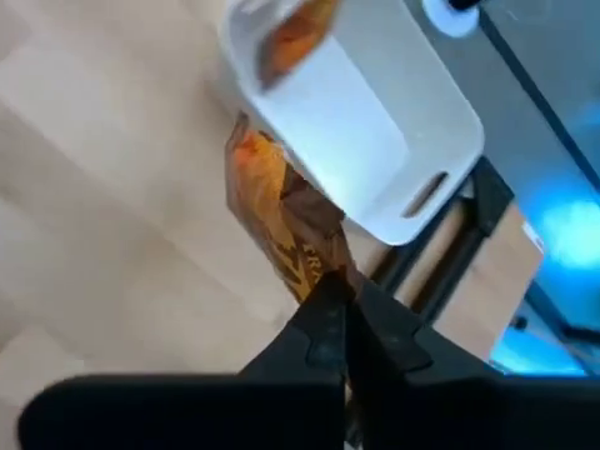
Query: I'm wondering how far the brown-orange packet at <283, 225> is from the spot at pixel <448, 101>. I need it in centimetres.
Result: approximately 26.4 centimeters
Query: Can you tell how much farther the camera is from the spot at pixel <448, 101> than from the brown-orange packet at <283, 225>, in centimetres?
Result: approximately 20.8 centimeters
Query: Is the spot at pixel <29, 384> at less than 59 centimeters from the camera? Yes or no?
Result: yes
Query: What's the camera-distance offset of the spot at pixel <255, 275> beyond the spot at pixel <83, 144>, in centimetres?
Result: approximately 4.8 centimeters
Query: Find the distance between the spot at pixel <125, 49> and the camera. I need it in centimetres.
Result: approximately 29.8 centimeters
